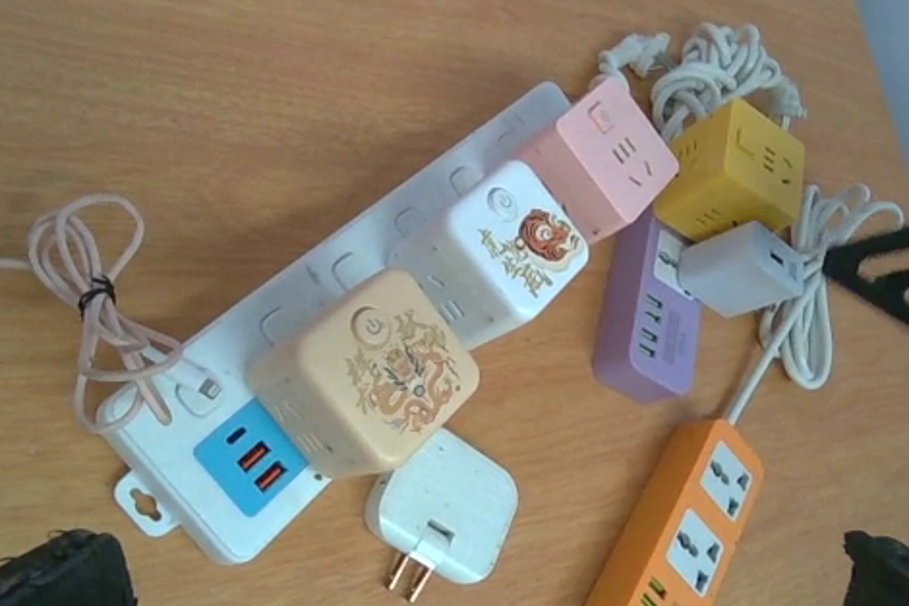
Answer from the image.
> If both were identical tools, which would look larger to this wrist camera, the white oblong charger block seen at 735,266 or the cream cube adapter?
The cream cube adapter.
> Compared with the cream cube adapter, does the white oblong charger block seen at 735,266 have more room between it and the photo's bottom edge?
Yes.
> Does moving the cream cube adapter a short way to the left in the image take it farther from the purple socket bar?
Yes.
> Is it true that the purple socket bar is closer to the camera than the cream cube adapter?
No.
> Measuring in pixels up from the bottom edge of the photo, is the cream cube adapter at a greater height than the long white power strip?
No.
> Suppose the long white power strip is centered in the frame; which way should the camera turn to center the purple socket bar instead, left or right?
Right.
